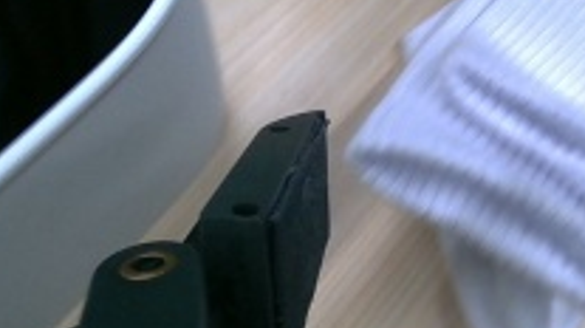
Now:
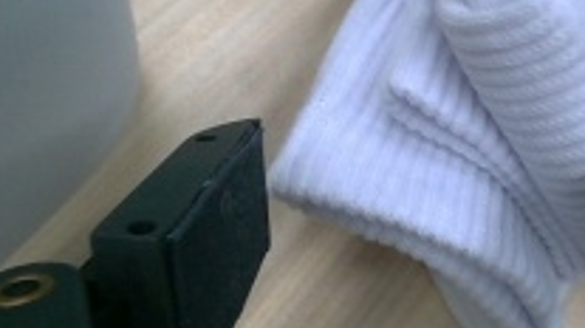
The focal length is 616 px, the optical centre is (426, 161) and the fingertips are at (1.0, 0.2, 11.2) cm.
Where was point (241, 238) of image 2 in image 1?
[314, 225]
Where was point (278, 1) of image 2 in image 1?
[329, 42]
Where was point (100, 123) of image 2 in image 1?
[193, 147]
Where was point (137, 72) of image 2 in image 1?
[222, 104]
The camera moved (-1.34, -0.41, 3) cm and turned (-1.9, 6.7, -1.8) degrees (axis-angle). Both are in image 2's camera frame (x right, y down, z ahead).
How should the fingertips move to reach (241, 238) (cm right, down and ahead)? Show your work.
In image 1: (314, 225)
Lens distortion: small
Without the rotation = (314, 225) rotated by (1.9, -6.7, 1.8) degrees = (236, 201)
Disparity in y = 201 - 238 = -37 px
Pixels from centre = 201 - 161 = 40 px
Depth = (focal length · move down - pixels from centre · move ahead) / disparity = (616 · (-0.41) - 40 · 3) / (-37) = (-252.56 - 120) / (-37) = -372.56 / (-37) = 10.1 cm
Right of the camera = (x - centre x) · depth / focal length = (241 - 426) · 10.1 / 616 = -3.0 cm
Down from the camera = (y - centre y) · depth / focal length = (238 - 161) · 10.1 / 616 = 1.3 cm
Offset = (right, down, depth) - fingertips = (-3.0, 1.3, 10.1) - (1.0, 0.2, 11.2) = (-4.0, 1.1, -1.1) cm
Between the fingers? maybe
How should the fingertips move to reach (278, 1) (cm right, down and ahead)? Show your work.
In image 1: (329, 42)
Lens distortion: small
Without the rotation = (329, 42) rotated by (1.9, -6.7, 1.8) degrees = (257, 13)
Disparity in x = 257 - 278 = -21 px
Pixels from centre = 257 - 426 = -169 px
Depth = (focal length · move right - pixels from centre · move ahead) / disparity = (616 · (-1.34) - (-169) · 3) / (-21) = (-825.44 - (-507)) / (-21) = -318.44 / (-21) = 15.2 cm
Right of the camera = (x - centre x) · depth / focal length = (278 - 426) · 15.2 / 616 = -3.7 cm
Down from the camera = (y - centre y) · depth / focal length = (1 - 161) · 15.2 / 616 = -3.9 cm
Offset = (right, down, depth) - fingertips = (-3.7, -3.9, 15.2) - (1.0, 0.2, 11.2) = (-4.7, -4.1, 4.0) cm
Between the fingers? no
